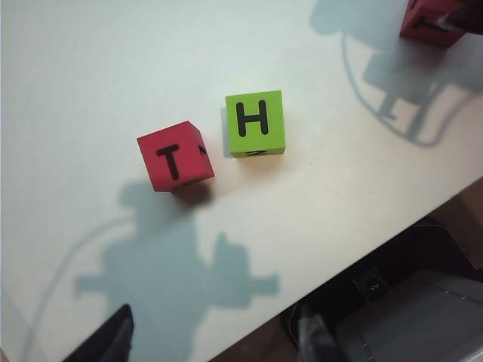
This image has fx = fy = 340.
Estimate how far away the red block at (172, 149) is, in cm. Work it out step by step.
True size ~ 5.3 cm
Edges: (165, 128), (184, 184)
Apparent size = sqrt((184 - 165)**2 + (184 - 128)**2) = 59 px
Distance = focal length * true size / apparent size = 340 * 5.3 / 59 = 30.5 cm
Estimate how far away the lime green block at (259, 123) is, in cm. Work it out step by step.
True size ~ 4.9 cm
Edges: (228, 126), (283, 121)
Apparent size = sqrt((283 - 228)**2 + (126 - 121)**2) = 55 px
Distance = focal length * true size / apparent size = 340 * 4.9 / 55 = 30.3 cm
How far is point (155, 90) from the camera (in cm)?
36.2
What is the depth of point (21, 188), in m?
0.368
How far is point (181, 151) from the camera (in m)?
0.307
